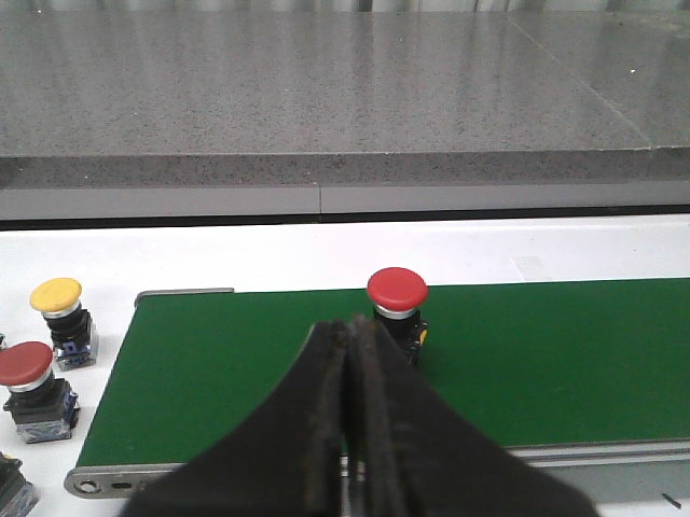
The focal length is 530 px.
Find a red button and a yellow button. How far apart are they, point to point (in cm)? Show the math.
Red button: at (399, 290), depth ≈ 33.7 cm
Yellow button: at (56, 295), depth ≈ 42.4 cm
Difference in the image plane ≈ 26.5 cm
Depth difference = 42.4 − 33.7 = 8.7 cm
Straight-line distance = √(difference in the image plane² + depth difference²) = √(26.5² + 8.7²) = 27.9 cm
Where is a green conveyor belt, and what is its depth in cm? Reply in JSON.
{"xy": [568, 361], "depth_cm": 37.9}
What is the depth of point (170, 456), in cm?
31.8
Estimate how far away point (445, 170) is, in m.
0.601
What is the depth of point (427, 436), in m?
0.069
